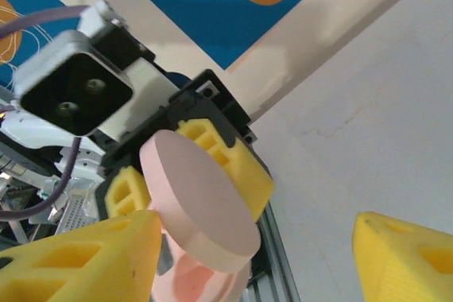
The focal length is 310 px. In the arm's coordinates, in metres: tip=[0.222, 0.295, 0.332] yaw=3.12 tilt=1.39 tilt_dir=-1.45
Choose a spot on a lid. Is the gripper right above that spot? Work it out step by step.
Lid: at (203, 192)
Where the gripper would land: below the image
Gap right in the image ≈ -0.017 m
Gap up in the image ≈ 0.015 m
Image right, in the arm's axes = (cos(yaw), sin(yaw)) = (cos(3.12), sin(3.12)) = (-1.000, 0.022)
Image up, in the arm's axes = (-sin(yaw), cos(yaw)) = (-0.022, -1.000)
Move = gap right × image right + gap up × image up = -0.017 × (-1.000, 0.022) + 0.015 × (-0.022, -1.000) = (0.017, -0.015) m
New position = tip + move = (0.222, 0.295) + (0.017, -0.015) = (0.239, 0.280) m
Length of the move = √(0.017² + (-0.015)²) = 0.023 m
Lined up (within 0.02 m)? 0.023 ≥ 0.02, so no
